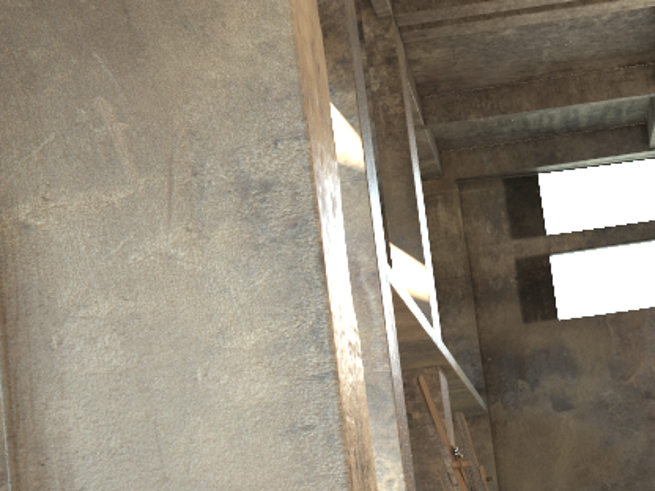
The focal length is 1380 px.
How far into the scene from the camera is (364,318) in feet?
37.6

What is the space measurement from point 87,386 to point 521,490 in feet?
77.6

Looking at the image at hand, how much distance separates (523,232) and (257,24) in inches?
946

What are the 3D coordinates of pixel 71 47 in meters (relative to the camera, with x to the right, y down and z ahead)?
(-0.84, -0.65, 4.81)

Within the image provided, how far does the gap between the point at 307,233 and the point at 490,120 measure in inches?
890

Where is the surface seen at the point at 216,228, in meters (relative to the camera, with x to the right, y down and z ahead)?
(-0.35, -0.05, 4.60)

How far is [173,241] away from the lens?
15.2ft

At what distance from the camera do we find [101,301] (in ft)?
15.2

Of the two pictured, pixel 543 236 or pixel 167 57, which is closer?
pixel 167 57

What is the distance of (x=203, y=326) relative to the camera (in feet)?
14.9

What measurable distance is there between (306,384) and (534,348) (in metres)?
23.8

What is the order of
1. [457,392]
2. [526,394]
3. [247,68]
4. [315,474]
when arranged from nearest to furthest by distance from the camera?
[315,474] < [247,68] < [457,392] < [526,394]

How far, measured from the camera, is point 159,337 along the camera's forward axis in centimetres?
456

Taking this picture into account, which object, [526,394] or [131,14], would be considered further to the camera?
[526,394]

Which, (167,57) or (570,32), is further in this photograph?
(570,32)

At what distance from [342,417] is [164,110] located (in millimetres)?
1182

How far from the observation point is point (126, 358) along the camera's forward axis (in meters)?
4.57

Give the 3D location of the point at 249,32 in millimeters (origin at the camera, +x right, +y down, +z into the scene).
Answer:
(-249, -701, 4719)

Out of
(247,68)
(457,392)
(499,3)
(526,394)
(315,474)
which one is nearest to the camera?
(315,474)

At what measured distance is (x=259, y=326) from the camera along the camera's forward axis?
4514mm

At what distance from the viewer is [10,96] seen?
4814mm

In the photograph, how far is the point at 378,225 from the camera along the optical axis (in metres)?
12.0

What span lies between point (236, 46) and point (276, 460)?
54.2 inches
